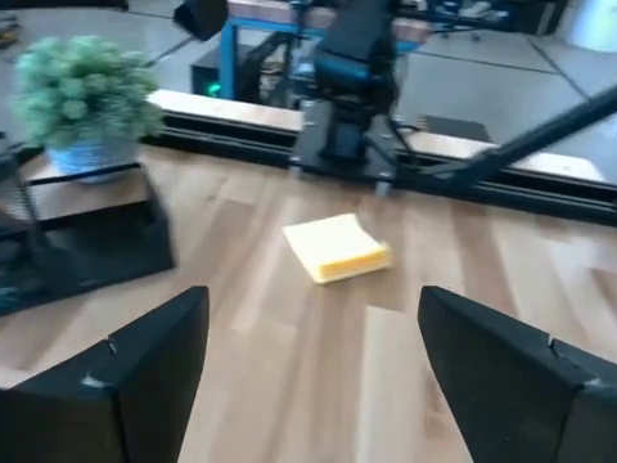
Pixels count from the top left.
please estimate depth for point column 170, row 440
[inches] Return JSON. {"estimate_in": 3.0}
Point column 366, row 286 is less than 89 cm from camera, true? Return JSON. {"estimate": true}
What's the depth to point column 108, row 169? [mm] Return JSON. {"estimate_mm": 406}
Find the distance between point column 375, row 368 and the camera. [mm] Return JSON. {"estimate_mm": 317}
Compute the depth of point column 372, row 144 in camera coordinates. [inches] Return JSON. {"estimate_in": 20.4}
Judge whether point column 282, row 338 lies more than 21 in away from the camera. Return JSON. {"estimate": false}
